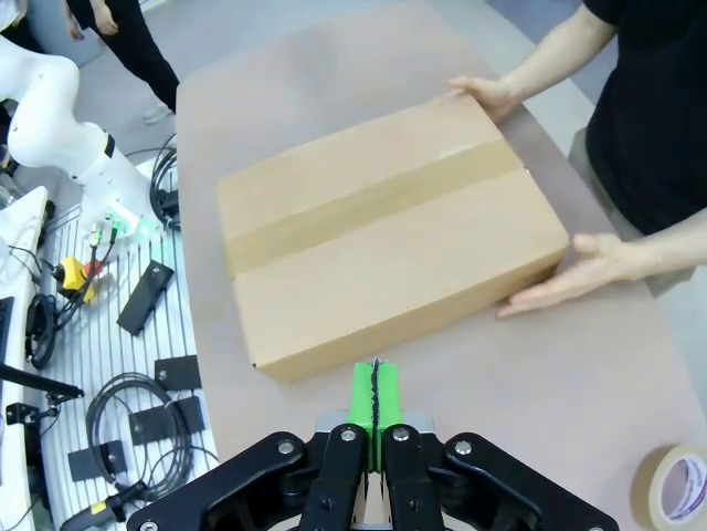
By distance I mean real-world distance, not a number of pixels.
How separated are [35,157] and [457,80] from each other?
674mm

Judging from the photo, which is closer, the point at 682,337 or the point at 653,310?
the point at 653,310

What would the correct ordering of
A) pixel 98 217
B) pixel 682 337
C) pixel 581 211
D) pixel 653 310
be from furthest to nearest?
pixel 682 337, pixel 98 217, pixel 581 211, pixel 653 310

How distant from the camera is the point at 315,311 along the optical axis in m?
0.381

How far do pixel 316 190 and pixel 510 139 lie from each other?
33.0 centimetres

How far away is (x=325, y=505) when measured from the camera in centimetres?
7.8

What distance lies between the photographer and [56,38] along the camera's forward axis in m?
2.355

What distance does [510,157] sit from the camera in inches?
16.56

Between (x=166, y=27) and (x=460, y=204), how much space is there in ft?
11.521

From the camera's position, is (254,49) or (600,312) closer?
(600,312)

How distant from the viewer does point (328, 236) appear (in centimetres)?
41.2

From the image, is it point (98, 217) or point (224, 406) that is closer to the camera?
point (224, 406)

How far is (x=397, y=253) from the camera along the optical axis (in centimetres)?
39.2

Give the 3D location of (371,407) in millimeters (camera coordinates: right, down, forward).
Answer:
(5, 41, 120)

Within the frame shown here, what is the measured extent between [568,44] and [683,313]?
132.2 centimetres

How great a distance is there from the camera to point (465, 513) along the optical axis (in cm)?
9.4

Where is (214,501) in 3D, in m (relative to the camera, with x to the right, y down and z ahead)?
(-0.032, 0.052, 0.077)

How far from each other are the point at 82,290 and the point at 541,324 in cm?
83.6

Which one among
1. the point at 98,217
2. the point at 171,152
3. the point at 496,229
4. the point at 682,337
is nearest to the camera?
the point at 496,229

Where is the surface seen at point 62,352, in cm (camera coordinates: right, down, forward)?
(-64.9, 17.2, 70.6)

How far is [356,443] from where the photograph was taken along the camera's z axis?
9.9 centimetres

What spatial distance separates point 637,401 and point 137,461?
781 millimetres

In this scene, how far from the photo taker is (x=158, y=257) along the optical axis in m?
0.761
